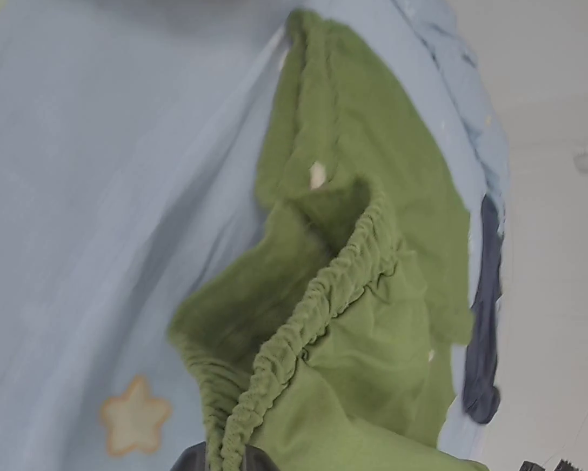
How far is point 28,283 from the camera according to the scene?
0.233 ft

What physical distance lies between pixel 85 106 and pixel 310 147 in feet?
0.370

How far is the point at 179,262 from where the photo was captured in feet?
0.385

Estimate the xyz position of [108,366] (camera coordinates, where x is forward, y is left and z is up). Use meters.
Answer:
(0.086, 0.073, -0.050)

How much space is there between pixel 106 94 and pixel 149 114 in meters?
0.022

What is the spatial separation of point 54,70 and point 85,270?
0.091m

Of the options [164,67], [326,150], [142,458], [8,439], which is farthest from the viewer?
[326,150]

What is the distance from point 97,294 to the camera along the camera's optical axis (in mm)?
89

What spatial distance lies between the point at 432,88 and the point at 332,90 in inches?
17.23

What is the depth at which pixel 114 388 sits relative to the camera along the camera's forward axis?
0.282 ft

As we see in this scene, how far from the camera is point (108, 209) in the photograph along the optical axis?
0.098 meters

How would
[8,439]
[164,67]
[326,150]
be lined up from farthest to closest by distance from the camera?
[326,150] > [164,67] > [8,439]

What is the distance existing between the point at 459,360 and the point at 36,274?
0.601 m

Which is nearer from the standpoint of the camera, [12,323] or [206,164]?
[12,323]

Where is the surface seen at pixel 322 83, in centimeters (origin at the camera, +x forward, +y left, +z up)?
(18.8, -2.2, 10.3)

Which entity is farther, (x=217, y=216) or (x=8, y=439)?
(x=217, y=216)

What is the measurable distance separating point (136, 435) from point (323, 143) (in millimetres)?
182

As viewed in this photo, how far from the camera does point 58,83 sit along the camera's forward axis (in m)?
0.089

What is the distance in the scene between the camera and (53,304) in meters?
0.076

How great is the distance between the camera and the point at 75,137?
9.2 centimetres

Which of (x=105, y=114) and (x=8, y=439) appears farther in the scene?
(x=105, y=114)

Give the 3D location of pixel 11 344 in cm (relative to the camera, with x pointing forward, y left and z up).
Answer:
(6.1, 9.9, -3.4)

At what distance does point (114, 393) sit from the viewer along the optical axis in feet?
0.280
